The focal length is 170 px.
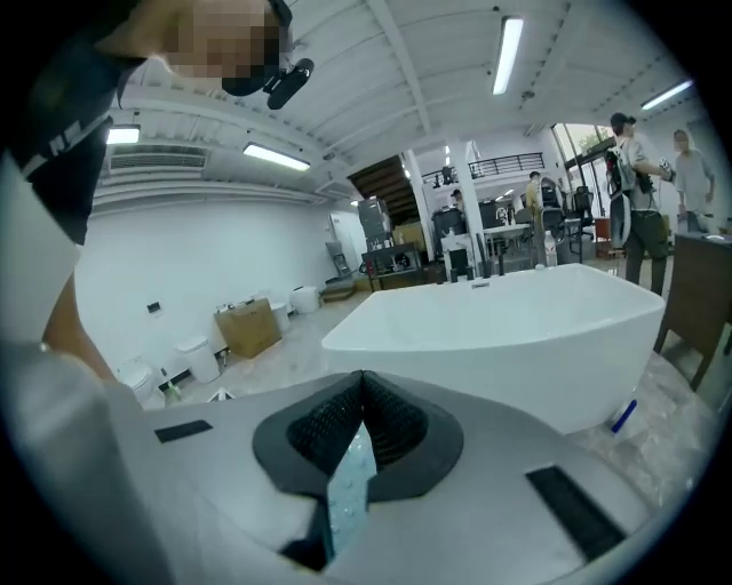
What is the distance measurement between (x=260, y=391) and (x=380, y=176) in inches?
178.48

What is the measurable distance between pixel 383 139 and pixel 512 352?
374.0cm

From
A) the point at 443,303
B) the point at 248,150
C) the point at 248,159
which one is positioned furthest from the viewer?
the point at 248,159

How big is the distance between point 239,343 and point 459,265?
3.410 metres

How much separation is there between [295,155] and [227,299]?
2.730 metres

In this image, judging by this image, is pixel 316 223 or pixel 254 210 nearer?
pixel 254 210

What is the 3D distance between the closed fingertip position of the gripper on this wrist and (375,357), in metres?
0.511

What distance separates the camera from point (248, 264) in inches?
109.54

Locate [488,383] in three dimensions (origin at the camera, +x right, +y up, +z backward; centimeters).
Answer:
(39.1, -30.2, -44.4)

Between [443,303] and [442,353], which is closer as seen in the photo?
[442,353]

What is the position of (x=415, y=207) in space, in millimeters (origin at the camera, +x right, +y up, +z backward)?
(1361, 2293, -4450)

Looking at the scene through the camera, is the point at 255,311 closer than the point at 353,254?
Yes

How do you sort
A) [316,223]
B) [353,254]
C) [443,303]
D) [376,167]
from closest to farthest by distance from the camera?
1. [443,303]
2. [376,167]
3. [316,223]
4. [353,254]

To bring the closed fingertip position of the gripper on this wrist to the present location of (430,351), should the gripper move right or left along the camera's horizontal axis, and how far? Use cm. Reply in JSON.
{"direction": "right", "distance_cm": 20.3}

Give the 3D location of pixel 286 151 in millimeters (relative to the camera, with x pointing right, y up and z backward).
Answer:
(-1332, 2290, -2246)

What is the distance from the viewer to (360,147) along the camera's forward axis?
2.781 m

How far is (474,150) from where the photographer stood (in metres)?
5.871

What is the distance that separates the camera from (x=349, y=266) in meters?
5.633

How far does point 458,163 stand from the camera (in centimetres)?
241.0

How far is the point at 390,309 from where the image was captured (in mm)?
1178

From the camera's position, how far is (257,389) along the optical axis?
1.281m

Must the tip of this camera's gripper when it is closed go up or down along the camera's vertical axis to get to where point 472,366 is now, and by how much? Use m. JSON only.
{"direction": "down", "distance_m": 0.183}

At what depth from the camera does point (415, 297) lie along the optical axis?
3.502 feet

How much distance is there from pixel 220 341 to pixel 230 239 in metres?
1.725

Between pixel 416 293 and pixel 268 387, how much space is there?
1.483 meters

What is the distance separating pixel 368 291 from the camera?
382.2 centimetres

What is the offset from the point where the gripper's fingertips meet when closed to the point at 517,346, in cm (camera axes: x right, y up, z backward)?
(43.7, -11.2, -28.0)
